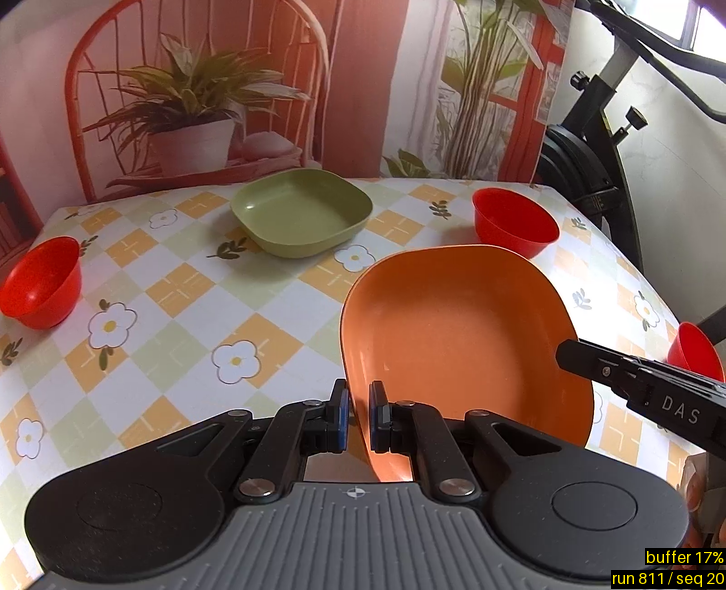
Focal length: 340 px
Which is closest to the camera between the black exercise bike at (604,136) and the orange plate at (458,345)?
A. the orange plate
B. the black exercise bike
A

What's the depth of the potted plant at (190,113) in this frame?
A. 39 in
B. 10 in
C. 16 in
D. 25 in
C

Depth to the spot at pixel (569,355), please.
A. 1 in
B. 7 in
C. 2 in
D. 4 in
B

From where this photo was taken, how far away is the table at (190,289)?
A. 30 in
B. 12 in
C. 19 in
B

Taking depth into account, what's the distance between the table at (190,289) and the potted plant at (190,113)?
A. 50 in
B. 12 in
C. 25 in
B

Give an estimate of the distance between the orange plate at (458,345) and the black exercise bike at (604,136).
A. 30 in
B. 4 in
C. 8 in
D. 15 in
A

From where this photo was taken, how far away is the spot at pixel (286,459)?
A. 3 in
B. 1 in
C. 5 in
A

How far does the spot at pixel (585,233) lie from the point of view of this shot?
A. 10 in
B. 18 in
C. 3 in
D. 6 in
B

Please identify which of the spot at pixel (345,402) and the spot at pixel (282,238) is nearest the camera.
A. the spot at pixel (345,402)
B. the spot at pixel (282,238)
A

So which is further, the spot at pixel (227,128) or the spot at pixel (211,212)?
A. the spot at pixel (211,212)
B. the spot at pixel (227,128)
B

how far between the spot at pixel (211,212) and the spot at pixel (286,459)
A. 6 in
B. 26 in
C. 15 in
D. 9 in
C

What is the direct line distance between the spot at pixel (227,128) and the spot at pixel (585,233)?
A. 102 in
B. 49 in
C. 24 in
C

